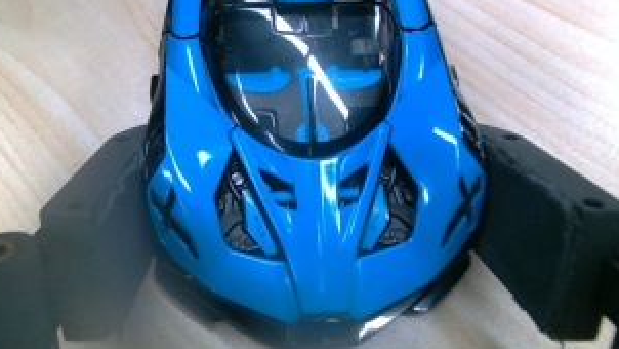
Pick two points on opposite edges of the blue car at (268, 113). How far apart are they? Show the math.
Real size ≈ 5.7 cm
Opposite edges: (152, 113), (468, 113)
Size in the image = 468 − 152 = 316 px
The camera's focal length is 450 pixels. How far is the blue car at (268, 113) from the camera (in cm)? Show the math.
Depth = focal length × real size / size in the image = 450 × 5.7 / 316 = 8.1 cm
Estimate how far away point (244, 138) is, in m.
0.077
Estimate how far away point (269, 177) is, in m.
0.074
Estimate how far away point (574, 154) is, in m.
0.112
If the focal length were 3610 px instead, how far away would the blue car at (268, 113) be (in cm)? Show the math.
Depth = focal length × real size / size in the image = 3610 × 5.7 / 316 = 65.1 cm
